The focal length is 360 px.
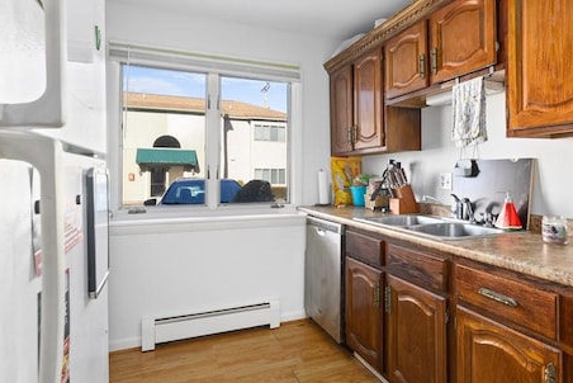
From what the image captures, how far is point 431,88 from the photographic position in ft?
6.31

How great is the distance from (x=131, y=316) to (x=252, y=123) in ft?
5.53

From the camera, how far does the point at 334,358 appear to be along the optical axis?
2.32 m

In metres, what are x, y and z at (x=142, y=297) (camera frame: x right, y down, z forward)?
(-0.98, 0.74, 2.63)

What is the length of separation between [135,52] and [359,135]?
5.59 ft

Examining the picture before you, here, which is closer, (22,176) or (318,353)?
(22,176)

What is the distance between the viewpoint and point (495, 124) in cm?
190

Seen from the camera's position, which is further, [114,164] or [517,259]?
[114,164]

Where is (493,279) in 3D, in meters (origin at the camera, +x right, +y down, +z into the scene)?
(0.75, 0.32, 1.23)

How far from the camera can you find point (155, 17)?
2.71 metres

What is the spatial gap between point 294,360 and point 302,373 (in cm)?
16

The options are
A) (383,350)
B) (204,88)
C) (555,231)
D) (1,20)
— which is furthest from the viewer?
(204,88)

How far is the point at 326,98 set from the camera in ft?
10.3

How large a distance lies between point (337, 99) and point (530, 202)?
1727mm

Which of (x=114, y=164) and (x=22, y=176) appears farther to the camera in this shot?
(x=114, y=164)

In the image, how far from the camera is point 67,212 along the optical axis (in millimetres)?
815

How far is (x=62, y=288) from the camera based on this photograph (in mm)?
504

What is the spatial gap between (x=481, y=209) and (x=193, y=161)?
2075 millimetres

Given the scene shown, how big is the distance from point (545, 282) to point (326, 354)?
1.64m

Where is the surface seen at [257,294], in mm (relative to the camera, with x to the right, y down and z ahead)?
(-209, 812, 2875)

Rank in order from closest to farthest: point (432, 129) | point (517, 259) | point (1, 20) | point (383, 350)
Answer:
point (1, 20)
point (517, 259)
point (383, 350)
point (432, 129)

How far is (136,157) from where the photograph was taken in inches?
109

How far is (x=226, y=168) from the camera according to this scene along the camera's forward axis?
2983 millimetres
